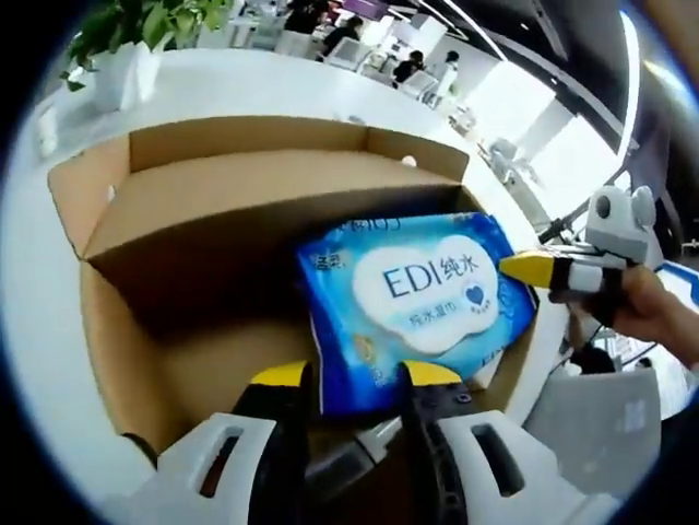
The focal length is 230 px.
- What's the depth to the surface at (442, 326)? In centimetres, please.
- I'd estimate 12.3 cm.
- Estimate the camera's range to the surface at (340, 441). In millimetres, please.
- 107 mm, roughly.
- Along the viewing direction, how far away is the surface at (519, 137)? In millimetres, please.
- 3494 mm or so.
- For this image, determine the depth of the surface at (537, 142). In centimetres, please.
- Around 321.4 cm.
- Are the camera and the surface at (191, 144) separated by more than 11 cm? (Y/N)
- Y.
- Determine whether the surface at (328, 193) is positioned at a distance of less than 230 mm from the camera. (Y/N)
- Y.
